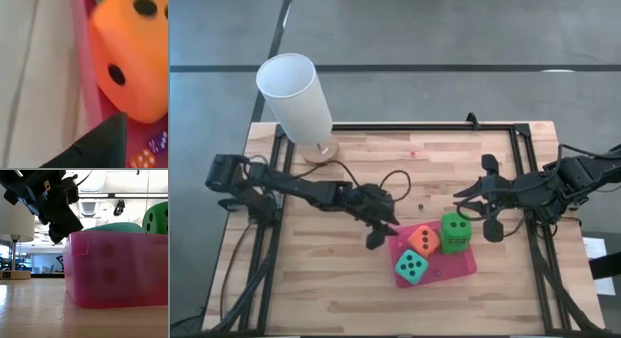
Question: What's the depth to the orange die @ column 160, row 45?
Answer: 15.8 centimeters.

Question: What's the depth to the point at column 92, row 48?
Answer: 18.7 centimeters.

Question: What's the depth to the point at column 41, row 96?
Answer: 21.7 centimeters.

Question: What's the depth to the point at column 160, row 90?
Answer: 16.7 centimeters.

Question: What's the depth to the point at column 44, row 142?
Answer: 20.3 centimeters.

